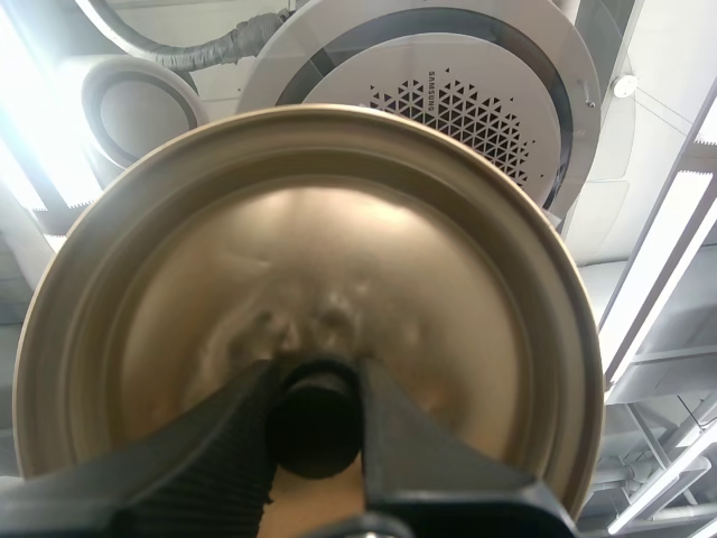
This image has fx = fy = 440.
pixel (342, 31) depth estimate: 87.1 cm.
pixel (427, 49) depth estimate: 86.2 cm.
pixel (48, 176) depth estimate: 115.4 cm.
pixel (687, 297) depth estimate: 134.2 cm.
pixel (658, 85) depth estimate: 123.2 cm.
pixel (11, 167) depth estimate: 113.8 cm.
